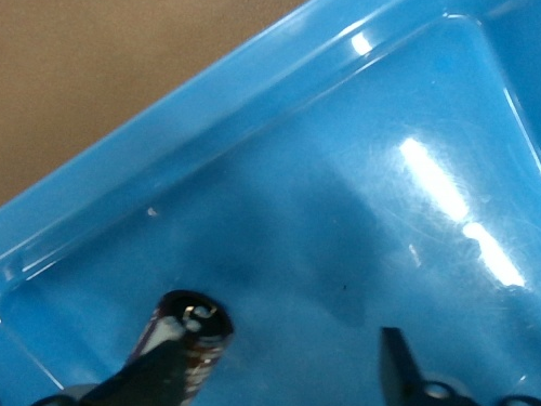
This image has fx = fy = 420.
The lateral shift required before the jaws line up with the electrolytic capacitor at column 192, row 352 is 0.03 meters left.
